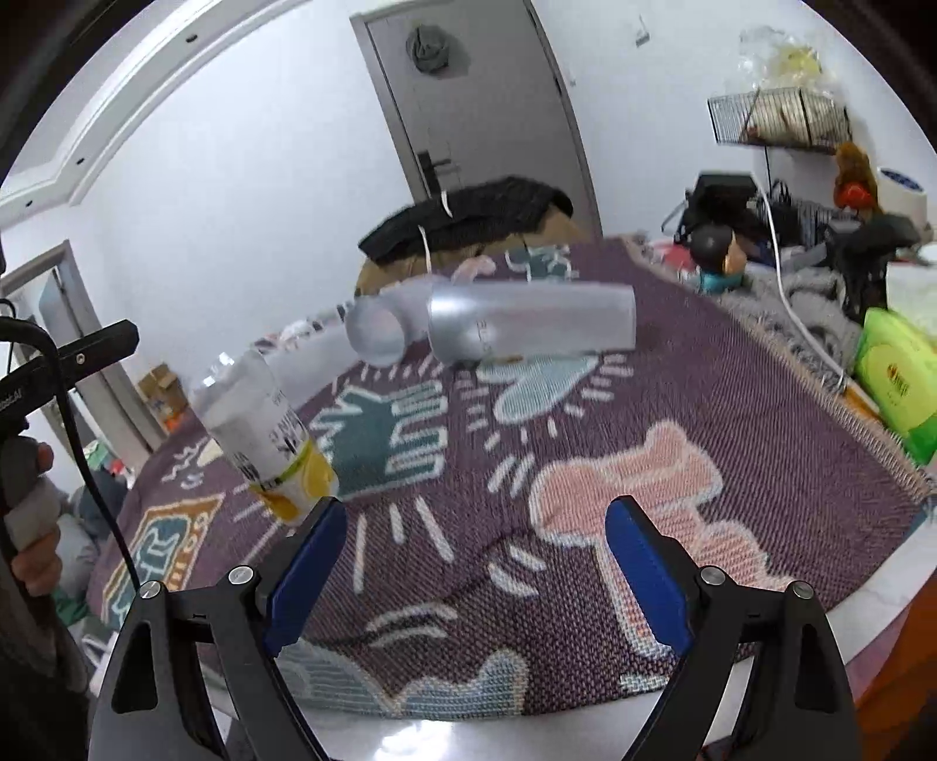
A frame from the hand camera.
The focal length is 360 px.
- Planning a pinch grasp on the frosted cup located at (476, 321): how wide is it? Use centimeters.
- 6.8 cm
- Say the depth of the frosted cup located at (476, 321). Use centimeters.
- 31.7 cm
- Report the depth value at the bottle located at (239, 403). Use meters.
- 0.188 m
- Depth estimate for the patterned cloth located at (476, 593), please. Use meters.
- 0.169 m
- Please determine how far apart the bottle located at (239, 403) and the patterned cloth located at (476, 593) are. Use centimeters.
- 17.7 cm
